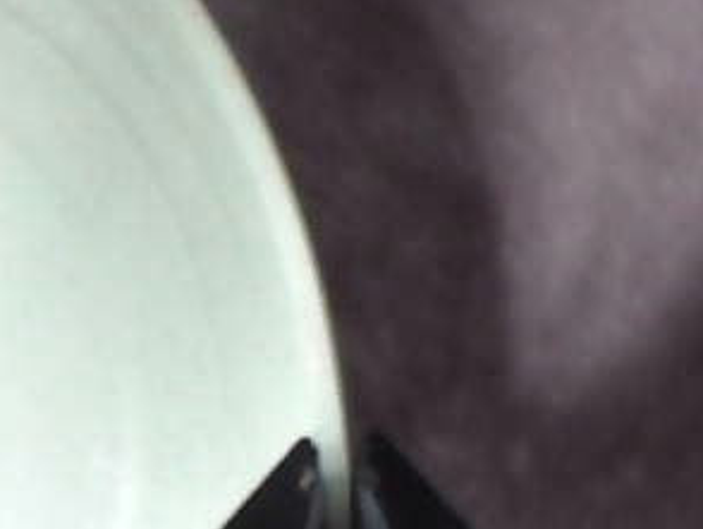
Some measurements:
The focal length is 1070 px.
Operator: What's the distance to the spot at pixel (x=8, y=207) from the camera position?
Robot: 156 mm from the camera.
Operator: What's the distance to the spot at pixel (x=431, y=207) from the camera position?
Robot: 133 mm from the camera.
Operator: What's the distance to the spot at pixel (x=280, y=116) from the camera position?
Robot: 143 mm from the camera.
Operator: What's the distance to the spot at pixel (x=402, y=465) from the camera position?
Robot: 121 mm from the camera.
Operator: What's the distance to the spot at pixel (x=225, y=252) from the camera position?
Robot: 143 mm from the camera.
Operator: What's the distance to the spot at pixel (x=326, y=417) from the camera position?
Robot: 137 mm from the camera.
